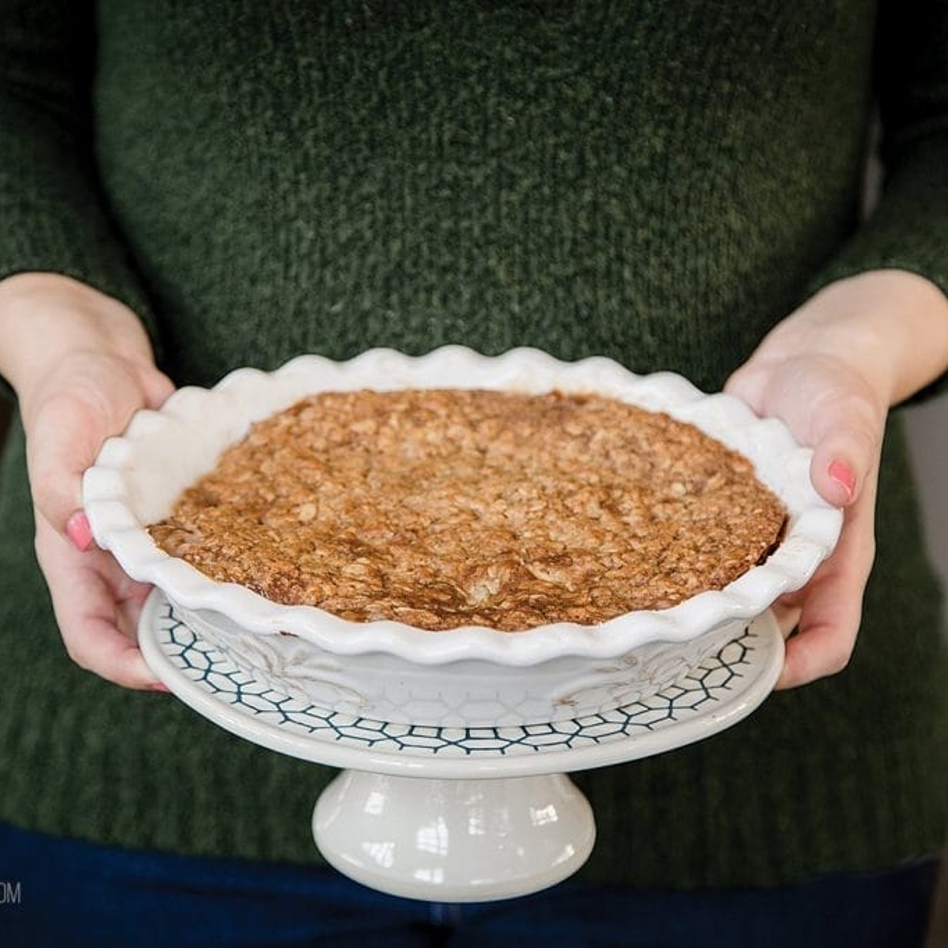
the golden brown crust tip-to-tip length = 24.0 cm
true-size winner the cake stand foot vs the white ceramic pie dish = the white ceramic pie dish
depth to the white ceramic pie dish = 70.9 cm
